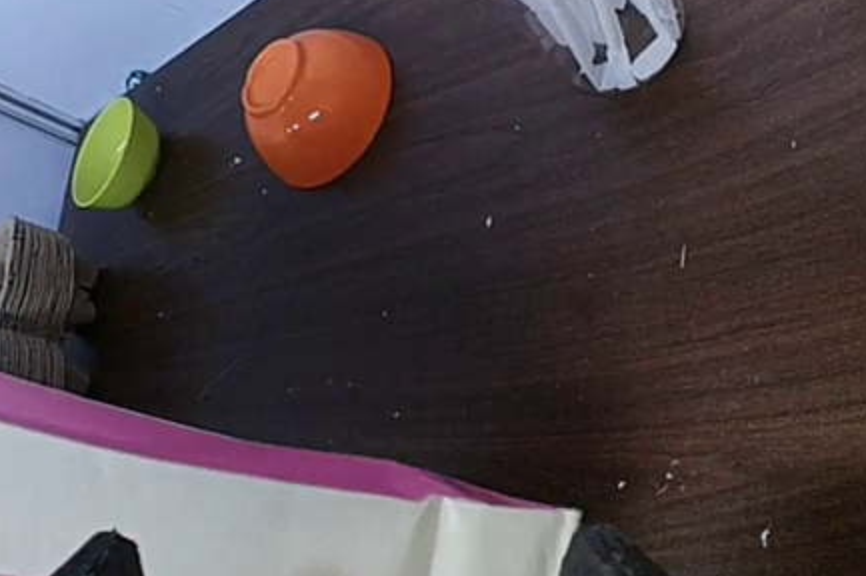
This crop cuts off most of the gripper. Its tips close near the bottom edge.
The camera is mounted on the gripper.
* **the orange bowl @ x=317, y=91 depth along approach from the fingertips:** 35 cm
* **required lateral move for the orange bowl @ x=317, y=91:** left
